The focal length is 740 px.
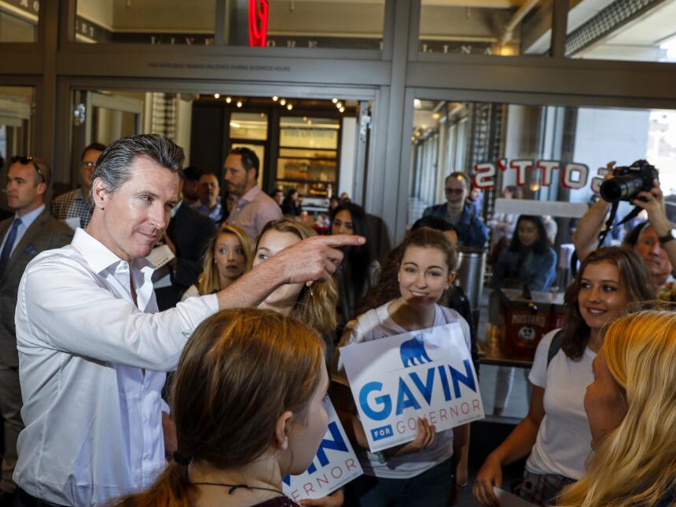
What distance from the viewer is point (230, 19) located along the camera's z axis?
15.0 ft

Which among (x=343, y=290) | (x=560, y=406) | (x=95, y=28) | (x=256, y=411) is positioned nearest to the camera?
(x=256, y=411)

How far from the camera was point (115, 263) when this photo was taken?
1620mm

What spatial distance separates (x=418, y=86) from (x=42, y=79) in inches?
92.8

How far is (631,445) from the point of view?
46.3 inches

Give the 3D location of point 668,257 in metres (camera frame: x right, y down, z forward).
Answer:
(1.47, 0.02, 3.41)

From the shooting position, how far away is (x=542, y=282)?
4.45 m

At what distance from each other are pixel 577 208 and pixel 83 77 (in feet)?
10.2

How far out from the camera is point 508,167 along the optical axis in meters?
4.42

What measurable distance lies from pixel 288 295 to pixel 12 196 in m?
1.86

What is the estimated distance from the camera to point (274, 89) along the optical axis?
14.6 ft

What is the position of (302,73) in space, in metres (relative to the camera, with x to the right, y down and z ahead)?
(-0.21, -1.07, 4.41)

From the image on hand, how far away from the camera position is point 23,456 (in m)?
1.64

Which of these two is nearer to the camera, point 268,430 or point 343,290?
point 268,430

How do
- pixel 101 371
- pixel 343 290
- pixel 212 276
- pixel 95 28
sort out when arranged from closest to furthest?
pixel 101 371 → pixel 212 276 → pixel 343 290 → pixel 95 28

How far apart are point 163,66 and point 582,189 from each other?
2.60 m

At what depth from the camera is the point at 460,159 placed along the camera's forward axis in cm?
442

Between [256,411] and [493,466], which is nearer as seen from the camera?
[256,411]

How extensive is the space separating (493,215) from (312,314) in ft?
7.74

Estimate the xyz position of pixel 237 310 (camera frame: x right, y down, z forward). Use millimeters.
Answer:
(-162, 92, 1183)

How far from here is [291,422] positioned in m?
1.12

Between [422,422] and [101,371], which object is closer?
[101,371]

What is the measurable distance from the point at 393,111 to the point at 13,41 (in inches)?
98.9
